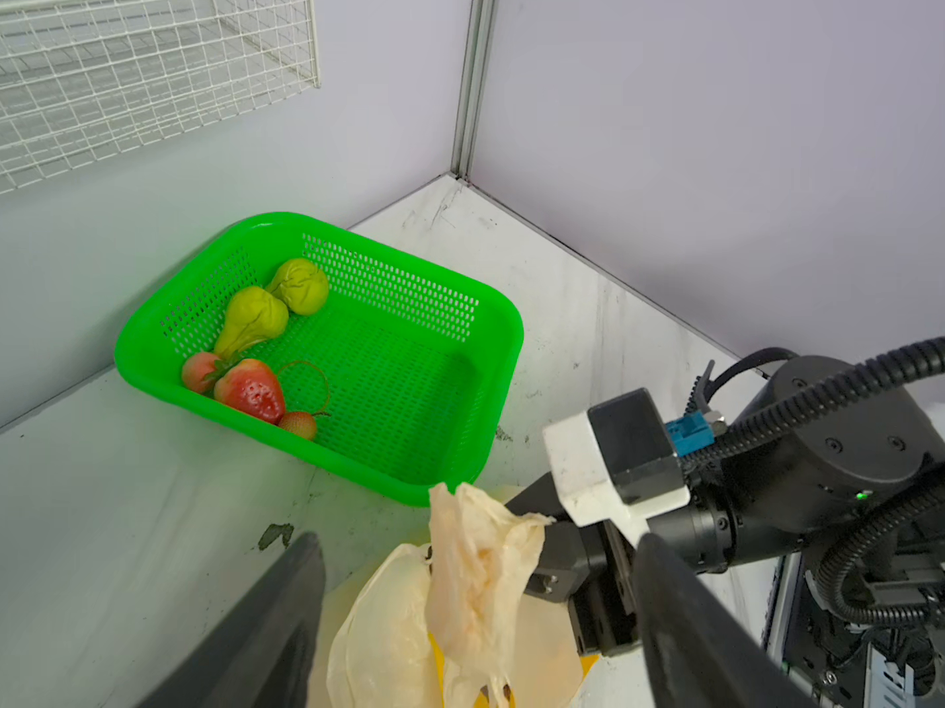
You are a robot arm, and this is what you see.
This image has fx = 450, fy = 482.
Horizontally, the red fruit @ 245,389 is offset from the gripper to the left.
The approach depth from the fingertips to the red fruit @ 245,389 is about 32.1 cm.
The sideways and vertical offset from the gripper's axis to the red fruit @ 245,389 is 24.3 cm to the left and 19.4 cm down.
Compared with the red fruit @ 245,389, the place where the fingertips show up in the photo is lower.
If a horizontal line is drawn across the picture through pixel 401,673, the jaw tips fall above it.
